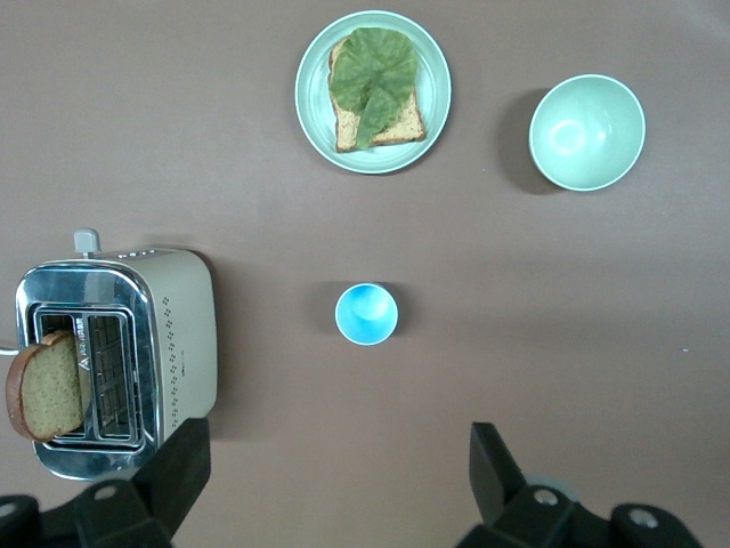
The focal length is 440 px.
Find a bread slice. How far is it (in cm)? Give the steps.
Position in the image: (49, 385)
Edge pixels: (38, 344), (48, 441)
Span in pixels = √((48 − 38)² + (441 − 344)²) = 98 px
Physical span ≈ 10.4 cm
Depth = focal length × physical span ÷ span in pixels = 440 × 10.4 ÷ 98 = 46.7 cm
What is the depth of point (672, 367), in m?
0.619
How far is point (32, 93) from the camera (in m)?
0.610
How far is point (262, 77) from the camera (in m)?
0.591
